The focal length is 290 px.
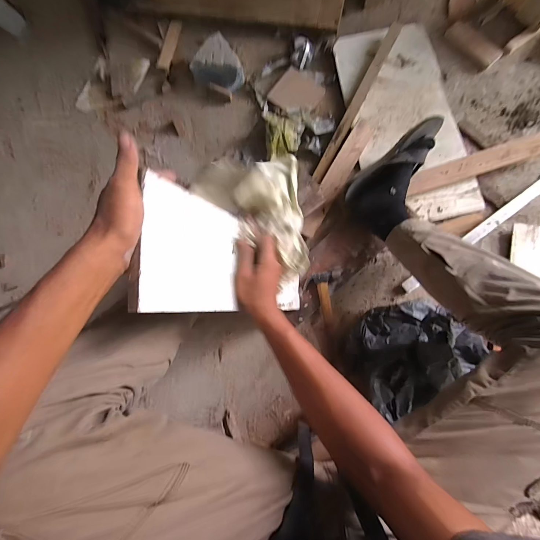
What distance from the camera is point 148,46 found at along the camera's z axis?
893 mm

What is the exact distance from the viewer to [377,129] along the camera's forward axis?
788mm

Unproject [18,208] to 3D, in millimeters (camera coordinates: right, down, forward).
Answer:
(-750, -182, 849)

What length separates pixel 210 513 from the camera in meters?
0.32

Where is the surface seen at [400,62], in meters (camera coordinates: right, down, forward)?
(0.354, -0.563, 0.807)

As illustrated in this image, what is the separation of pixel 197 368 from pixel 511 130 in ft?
3.37

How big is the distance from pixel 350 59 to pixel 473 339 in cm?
78.1

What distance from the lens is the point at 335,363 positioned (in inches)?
28.15

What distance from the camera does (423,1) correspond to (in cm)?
82.8

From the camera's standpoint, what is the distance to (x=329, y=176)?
0.77 m

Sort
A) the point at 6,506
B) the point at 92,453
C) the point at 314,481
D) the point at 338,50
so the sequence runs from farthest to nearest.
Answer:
the point at 338,50 > the point at 314,481 > the point at 92,453 > the point at 6,506

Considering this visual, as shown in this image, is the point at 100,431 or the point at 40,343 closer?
the point at 40,343

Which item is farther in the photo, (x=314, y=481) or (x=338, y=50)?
(x=338, y=50)

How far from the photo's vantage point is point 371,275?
75.3 centimetres

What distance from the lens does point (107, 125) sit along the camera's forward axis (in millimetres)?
883

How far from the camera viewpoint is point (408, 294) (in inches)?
28.86

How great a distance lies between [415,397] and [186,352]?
560 mm

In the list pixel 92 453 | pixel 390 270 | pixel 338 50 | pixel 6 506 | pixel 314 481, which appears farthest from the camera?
pixel 338 50

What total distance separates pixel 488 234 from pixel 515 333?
381 millimetres

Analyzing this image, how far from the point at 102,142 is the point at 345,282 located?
0.82 m

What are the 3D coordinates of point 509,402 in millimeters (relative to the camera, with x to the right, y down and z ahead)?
(318, 177, 387)

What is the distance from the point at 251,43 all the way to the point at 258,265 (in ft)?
2.60

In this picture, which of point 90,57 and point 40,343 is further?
point 90,57
